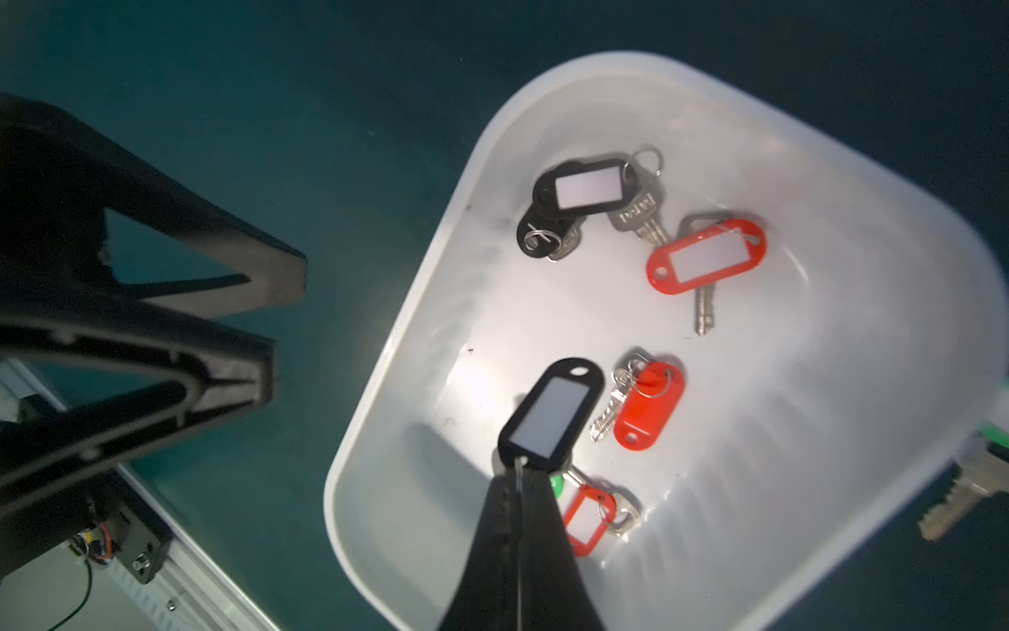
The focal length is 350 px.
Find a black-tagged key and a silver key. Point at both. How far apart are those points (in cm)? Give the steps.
Black-tagged key: at (579, 189), depth ≈ 16.1 cm
Silver key: at (695, 222), depth ≈ 15.8 cm
Difference across the image ≈ 5.3 cm
Depth difference = 16.1 - 15.8 = 0.3 cm
Distance = sqrt(difference across the image^2 + depth difference^2) = sqrt(5.3^2 + 0.3^2) = 5.3 cm
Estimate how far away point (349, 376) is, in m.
0.23
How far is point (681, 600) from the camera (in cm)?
14.4
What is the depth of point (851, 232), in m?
0.13
